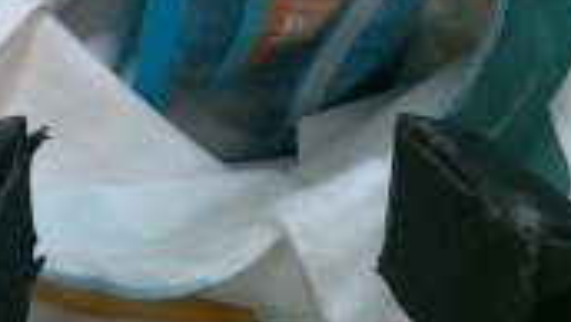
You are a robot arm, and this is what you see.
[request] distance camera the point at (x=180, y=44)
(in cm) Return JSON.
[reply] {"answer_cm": 18.9}
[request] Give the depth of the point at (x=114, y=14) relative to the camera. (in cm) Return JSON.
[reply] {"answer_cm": 22.4}
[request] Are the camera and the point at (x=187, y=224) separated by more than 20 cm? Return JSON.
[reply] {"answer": false}
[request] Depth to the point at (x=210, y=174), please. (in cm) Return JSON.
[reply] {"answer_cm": 18.3}
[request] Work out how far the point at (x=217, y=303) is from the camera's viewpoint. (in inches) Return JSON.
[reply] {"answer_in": 7.4}
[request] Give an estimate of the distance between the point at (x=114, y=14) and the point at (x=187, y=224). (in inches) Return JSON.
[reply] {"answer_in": 3.5}
